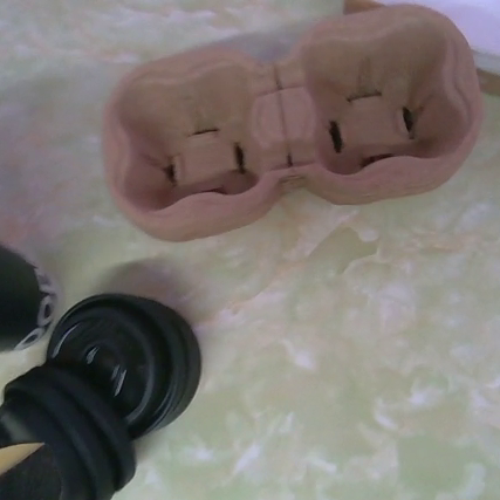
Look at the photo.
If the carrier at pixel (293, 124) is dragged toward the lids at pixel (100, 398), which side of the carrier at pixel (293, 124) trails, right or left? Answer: Right
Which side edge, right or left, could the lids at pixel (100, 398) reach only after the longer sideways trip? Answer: Right
